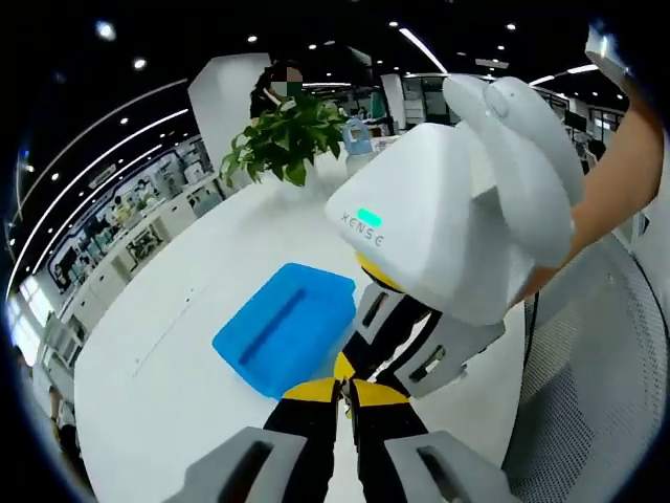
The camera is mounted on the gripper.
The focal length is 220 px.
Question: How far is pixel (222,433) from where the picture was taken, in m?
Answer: 0.183 m.

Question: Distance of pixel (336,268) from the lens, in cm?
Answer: 37.2 cm.

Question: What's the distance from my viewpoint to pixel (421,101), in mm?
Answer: 4197 mm.

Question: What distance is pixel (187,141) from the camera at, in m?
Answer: 3.327 m.

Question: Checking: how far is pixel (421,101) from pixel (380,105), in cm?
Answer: 442.4 cm.

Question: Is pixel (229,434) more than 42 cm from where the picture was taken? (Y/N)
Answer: N.

